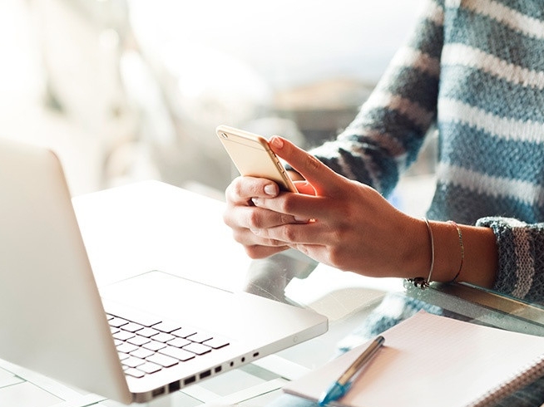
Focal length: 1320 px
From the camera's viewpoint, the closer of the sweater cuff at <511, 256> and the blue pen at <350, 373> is the blue pen.
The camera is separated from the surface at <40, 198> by 37.9 in.
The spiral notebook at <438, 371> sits 41.3 in from the camera.
